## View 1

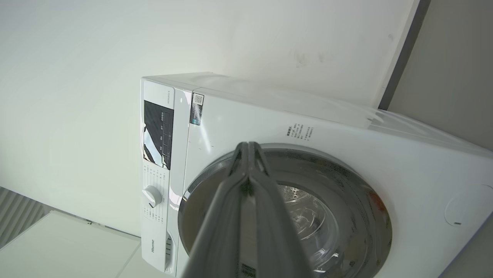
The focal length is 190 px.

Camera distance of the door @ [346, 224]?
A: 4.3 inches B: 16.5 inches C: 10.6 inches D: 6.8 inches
B
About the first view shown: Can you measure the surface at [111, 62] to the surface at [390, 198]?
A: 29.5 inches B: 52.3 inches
B
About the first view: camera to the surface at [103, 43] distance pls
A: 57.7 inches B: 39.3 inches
B
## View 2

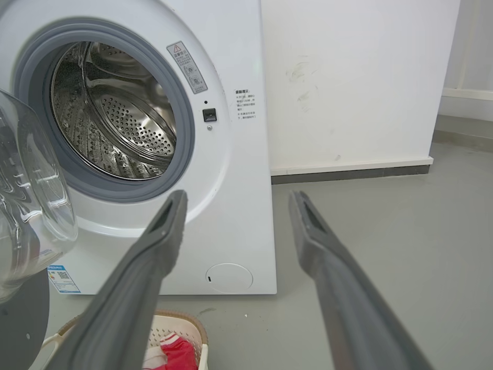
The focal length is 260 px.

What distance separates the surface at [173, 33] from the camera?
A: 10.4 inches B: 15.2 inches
B
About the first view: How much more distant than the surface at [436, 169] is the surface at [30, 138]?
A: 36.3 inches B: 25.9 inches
A
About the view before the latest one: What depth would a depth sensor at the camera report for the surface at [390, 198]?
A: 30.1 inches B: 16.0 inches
B
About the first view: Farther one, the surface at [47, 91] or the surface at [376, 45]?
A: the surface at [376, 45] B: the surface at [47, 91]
B
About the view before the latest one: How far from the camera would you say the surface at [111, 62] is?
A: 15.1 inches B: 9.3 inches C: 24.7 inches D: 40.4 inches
D
